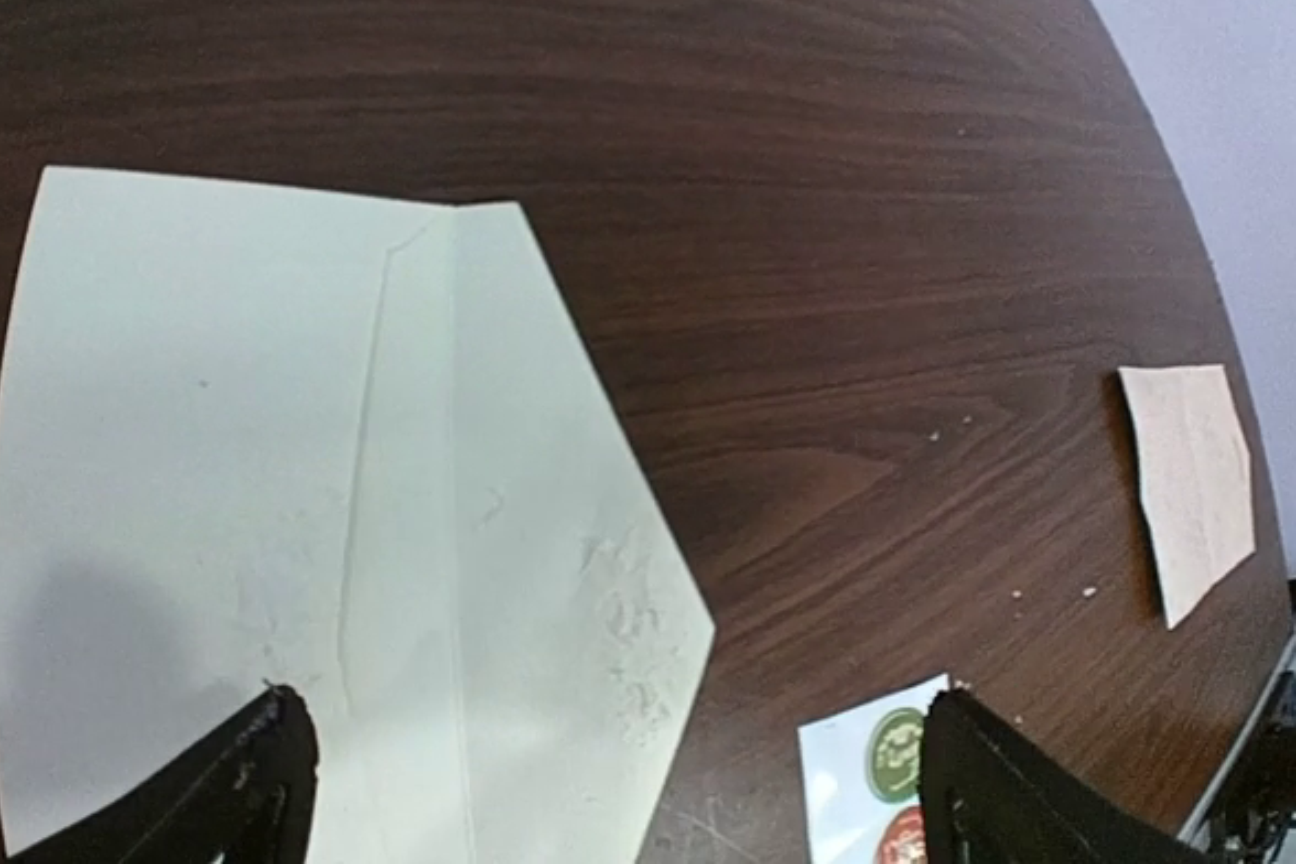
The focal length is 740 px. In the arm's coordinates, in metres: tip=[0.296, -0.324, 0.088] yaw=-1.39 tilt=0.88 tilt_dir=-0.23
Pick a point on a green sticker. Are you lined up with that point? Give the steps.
Green sticker: pixel (891, 759)
Where the gripper would land if it went straight down: (471, 690)
Gap right in the image ≈ 0.136 m
Gap up in the image ≈ -0.032 m
Image right, in the arm's axes = (cos(yaw), sin(yaw)) = (cos(-1.39), sin(-1.39)) = (0.180, -0.984)
Image up, in the arm's axes = (-sin(yaw), cos(yaw)) = (0.984, 0.180)
Move = gap right * image right + gap up * image up = 0.136 * (0.180, -0.984) + (-0.032) * (0.984, 0.180) = (-0.007, -0.140) m
New position = tip + move = (0.296, -0.324) + (-0.007, -0.140) = (0.289, -0.464) m
Distance to move = sqrt((-0.007)^2 + (-0.140)^2) = 0.140 m
Lined up (within 0.02 m)? 0.140 >= 0.02, so no
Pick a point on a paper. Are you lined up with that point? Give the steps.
Paper: pixel (1195, 466)
Where the gripper would land if it went straight down: (471, 690)
Gap right in the image ≈ 0.426 m
Gap up in the image ≈ 0.080 m
Image right, in the arm's axes = (cos(yaw), sin(yaw)) = (cos(-1.39), sin(-1.39)) = (0.180, -0.984)
Image up, in the arm's axes = (-sin(yaw), cos(yaw)) = (0.984, 0.180)
Move = gap right * image right + gap up * image up = 0.426 * (0.180, -0.984) + 0.080 * (0.984, 0.180) = (0.155, -0.405) m
New position = tip + move = (0.296, -0.324) + (0.155, -0.405) = (0.451, -0.729) m
Distance to move = sqrt(0.155^2 + (-0.405)^2) = 0.434 m
Lined up (within 0.02 m)? 0.434 >= 0.02, so no
